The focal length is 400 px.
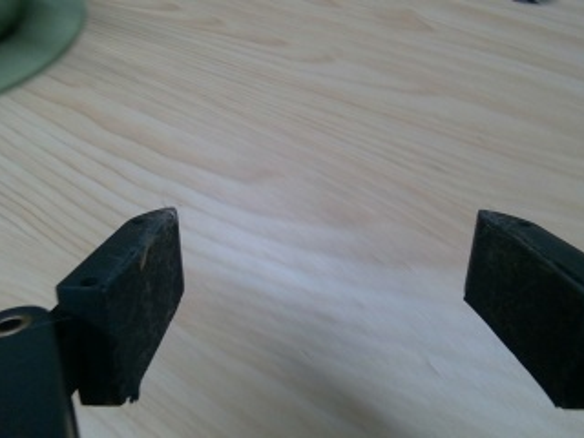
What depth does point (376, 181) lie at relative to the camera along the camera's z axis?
195 millimetres

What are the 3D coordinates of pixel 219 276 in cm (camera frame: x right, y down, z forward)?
(-3.0, 2.4, 16.7)

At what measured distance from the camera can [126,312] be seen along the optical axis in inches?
2.84

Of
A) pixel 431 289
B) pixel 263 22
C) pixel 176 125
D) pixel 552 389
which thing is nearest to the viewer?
pixel 552 389

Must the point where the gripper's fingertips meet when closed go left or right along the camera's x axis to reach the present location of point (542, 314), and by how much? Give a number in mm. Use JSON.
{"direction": "right", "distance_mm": 39}

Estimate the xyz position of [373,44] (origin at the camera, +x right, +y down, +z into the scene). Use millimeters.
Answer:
(54, -116, 263)

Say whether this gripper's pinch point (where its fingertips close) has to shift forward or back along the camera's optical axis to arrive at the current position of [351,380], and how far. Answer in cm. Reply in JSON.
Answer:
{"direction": "forward", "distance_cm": 3.5}

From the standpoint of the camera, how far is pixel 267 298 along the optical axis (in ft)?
0.532

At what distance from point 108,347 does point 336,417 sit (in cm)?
10.0

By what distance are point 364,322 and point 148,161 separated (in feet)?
0.434

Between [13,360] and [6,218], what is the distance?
0.521ft

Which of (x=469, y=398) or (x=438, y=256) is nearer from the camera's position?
(x=469, y=398)

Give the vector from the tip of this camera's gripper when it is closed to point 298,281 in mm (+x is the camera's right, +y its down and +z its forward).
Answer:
(-6, 20, 54)

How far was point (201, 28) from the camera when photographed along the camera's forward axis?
0.272 metres

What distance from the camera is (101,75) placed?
24.2 cm

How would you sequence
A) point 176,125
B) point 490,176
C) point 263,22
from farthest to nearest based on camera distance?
point 263,22, point 176,125, point 490,176

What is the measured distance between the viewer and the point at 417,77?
24.2cm

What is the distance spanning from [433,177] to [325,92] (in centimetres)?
8.4

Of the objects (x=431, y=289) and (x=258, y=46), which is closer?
(x=431, y=289)

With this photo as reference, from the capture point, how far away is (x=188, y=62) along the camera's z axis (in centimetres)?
25.0

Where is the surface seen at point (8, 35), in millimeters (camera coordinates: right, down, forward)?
(-185, -120, 256)

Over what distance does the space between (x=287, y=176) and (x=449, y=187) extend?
80 mm

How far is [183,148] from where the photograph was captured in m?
0.208

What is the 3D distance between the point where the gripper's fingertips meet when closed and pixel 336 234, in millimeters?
66

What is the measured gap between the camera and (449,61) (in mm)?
250

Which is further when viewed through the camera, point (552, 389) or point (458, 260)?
point (458, 260)
